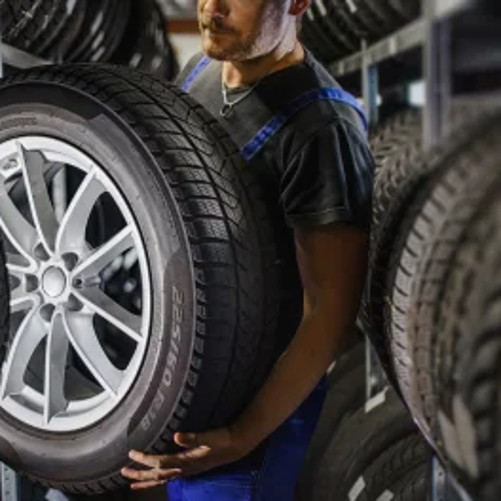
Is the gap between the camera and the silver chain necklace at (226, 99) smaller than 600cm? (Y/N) Y
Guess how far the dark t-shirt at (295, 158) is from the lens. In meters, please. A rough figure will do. Approximately 2.21m
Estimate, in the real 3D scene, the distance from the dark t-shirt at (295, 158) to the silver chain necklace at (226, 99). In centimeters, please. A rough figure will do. Approximately 26cm
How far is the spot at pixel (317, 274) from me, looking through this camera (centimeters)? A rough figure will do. Approximately 220cm
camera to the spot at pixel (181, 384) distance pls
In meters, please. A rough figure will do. Approximately 2.13m
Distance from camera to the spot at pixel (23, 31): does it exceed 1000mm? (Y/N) Y
